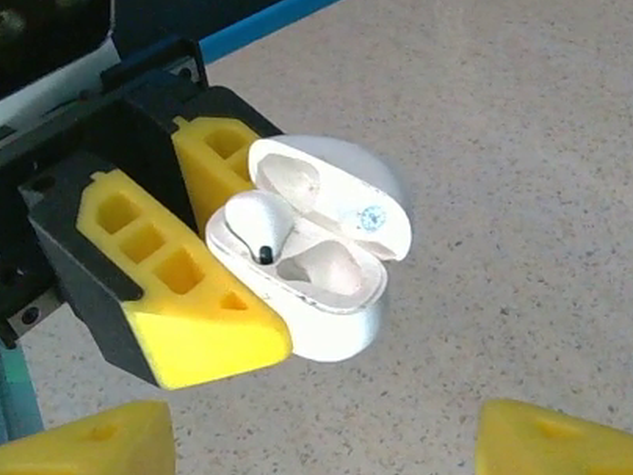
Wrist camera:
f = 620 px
Between the charging case at column 337, row 304 and pixel column 337, row 19, the distance is 628 millimetres.
Of the charging case at column 337, row 304 and the table at column 561, row 104, the one farther from the camera is the table.
The distance from the camera to pixel column 337, row 19 exceeds that to pixel column 558, row 297 by 314 millimetres.
